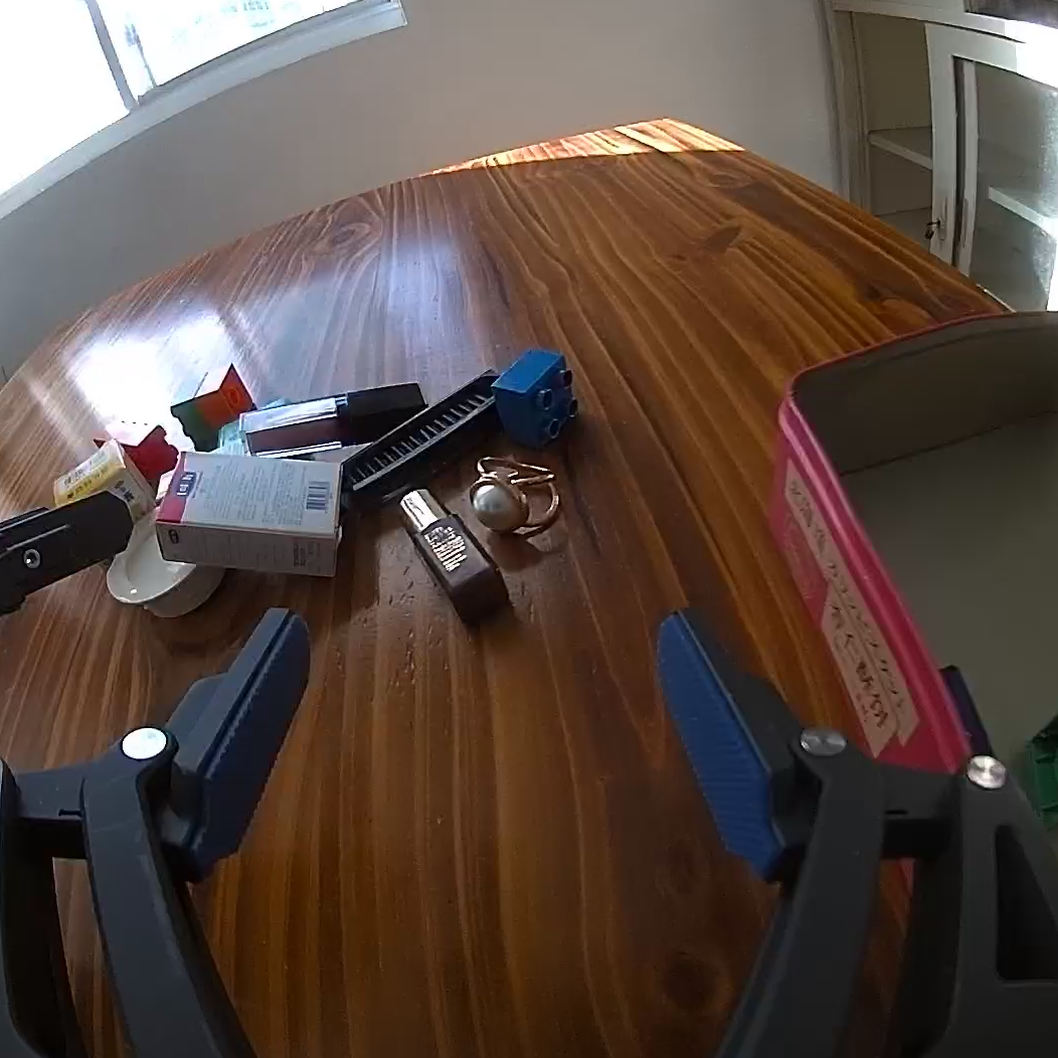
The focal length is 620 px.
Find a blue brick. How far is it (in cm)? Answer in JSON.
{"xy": [535, 403], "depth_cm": 26.3}
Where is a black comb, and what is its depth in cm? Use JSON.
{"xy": [452, 426], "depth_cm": 27.7}
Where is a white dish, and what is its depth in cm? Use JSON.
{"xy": [144, 580], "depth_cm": 24.8}
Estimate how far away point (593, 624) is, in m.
0.20
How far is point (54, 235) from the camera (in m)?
1.20
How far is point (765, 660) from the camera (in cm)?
17.2
